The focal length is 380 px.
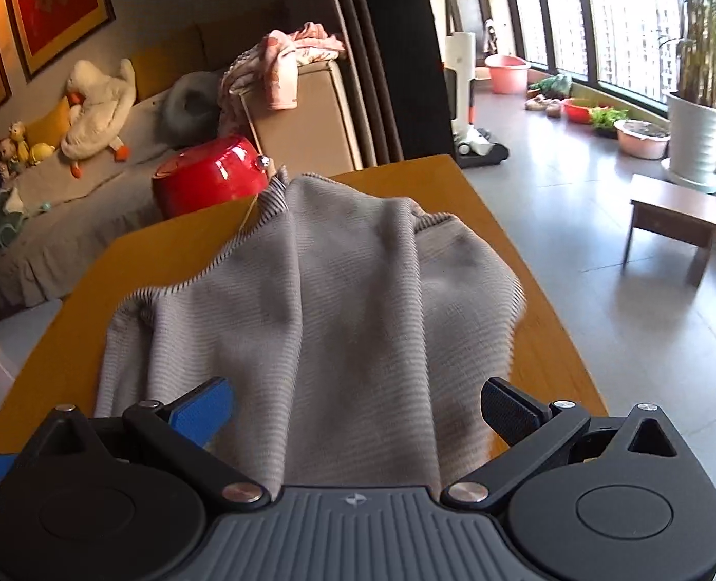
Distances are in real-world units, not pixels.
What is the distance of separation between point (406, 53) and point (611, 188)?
1.059m

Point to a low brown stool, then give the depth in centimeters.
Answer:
(675,219), 81.9 centimeters

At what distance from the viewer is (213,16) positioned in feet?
4.306

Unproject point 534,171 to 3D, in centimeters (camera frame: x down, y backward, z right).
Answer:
(-57.3, -163.6, 85.0)

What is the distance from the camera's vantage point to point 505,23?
3045 mm

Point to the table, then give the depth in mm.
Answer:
(546, 352), 212 mm

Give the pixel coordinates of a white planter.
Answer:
[695,137]

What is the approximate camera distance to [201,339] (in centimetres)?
24.5

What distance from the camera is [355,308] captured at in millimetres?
230

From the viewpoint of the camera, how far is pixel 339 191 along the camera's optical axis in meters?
0.344

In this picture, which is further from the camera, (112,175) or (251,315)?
(112,175)

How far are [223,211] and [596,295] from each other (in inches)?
40.03

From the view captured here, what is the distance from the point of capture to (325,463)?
155 mm

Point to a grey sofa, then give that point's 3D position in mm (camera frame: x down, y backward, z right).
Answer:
(69,209), at (-346, -1256, -1224)

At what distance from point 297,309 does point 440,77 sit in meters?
1.394

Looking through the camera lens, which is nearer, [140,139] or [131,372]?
[131,372]

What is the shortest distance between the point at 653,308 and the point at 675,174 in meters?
0.880

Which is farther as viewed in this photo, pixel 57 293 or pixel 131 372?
pixel 57 293

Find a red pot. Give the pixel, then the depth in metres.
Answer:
(207,175), 0.700 metres

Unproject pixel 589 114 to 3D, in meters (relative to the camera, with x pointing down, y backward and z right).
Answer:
(-1.110, -1.908, 1.464)

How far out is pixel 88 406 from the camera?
25.3 centimetres

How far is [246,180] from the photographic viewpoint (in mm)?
752
